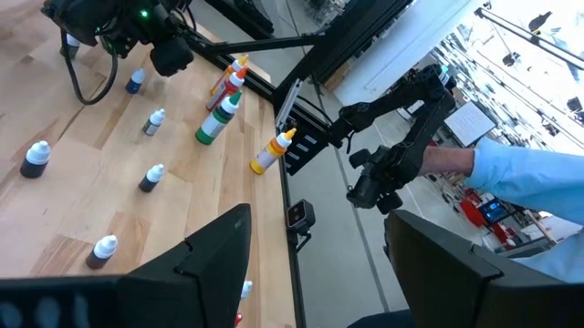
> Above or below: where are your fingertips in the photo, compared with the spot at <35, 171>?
Below.
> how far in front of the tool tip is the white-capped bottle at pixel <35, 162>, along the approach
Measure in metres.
0.177 m.
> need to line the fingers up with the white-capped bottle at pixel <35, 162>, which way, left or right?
Left.
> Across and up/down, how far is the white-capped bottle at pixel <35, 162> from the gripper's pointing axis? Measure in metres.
0.268 m left, 0.040 m down.
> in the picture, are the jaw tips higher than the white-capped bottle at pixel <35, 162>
No.
